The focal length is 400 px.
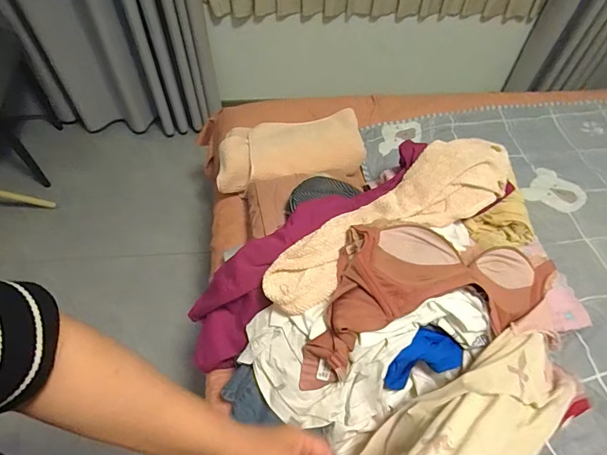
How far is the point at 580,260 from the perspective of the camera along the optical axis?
961 millimetres

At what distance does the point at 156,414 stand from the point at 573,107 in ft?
4.691

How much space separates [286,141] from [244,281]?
45.1 centimetres

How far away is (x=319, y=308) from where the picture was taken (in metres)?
0.657

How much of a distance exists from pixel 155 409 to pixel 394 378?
1.259ft

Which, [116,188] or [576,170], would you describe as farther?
[116,188]

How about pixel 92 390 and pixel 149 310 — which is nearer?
pixel 92 390

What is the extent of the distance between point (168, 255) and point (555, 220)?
1.289 meters

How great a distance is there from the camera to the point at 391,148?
1.126 meters

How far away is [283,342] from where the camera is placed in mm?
665

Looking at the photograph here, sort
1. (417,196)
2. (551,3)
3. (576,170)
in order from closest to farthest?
(417,196), (576,170), (551,3)

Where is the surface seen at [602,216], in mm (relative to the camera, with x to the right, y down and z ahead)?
(777, -28, 1041)

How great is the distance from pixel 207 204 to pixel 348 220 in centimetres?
109.8

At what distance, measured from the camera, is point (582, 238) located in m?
1.003

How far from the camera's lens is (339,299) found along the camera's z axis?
0.634 meters

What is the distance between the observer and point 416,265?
2.114 feet

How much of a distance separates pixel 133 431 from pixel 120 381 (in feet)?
0.160

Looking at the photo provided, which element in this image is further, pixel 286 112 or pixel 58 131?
pixel 58 131

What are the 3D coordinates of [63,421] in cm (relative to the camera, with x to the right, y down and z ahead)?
(-20.9, 16.9, 34.9)

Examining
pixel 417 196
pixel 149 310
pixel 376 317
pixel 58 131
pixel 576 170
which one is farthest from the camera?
pixel 58 131

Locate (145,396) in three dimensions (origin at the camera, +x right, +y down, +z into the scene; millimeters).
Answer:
(-144, 155, 365)

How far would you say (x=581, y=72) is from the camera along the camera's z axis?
1.774 meters

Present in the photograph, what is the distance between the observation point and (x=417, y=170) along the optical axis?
79.2 centimetres
